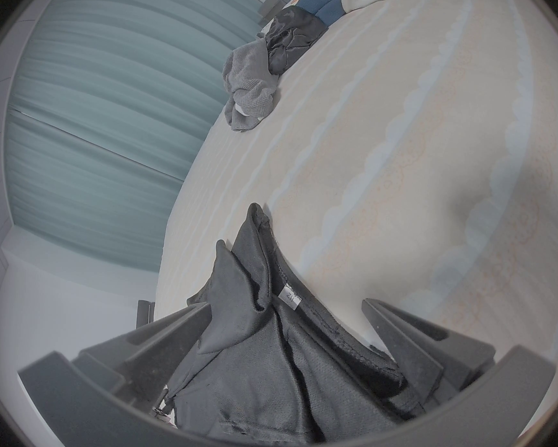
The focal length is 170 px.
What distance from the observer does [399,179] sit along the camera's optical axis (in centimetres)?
8.7

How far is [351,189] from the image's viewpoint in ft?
0.370

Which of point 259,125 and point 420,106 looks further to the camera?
point 259,125

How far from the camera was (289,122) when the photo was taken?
0.206 meters

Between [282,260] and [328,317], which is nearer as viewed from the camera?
[328,317]

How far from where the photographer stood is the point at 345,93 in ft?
0.461

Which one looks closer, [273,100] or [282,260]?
[282,260]

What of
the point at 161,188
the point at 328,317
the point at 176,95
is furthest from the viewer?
the point at 161,188

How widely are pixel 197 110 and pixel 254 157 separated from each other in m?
1.341

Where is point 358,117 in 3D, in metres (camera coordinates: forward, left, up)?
(0.122, -0.069, 0.092)

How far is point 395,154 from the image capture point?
0.092 m

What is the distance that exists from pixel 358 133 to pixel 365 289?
11.8 cm

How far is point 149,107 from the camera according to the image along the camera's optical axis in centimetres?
94.6

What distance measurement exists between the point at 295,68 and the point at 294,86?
91 mm

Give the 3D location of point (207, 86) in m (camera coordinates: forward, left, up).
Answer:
(1.023, 0.572, 1.073)

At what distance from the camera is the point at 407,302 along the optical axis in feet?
0.222

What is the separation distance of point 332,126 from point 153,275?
2832 mm

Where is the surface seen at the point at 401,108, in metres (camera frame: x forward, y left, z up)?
(0.092, -0.092, 0.086)

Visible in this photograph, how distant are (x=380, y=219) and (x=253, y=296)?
117 mm

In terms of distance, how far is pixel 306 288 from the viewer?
0.118 meters

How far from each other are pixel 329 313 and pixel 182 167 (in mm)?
1681

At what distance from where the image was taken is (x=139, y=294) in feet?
5.741

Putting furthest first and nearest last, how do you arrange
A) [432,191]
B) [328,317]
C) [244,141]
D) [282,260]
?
[244,141] → [282,260] → [328,317] → [432,191]
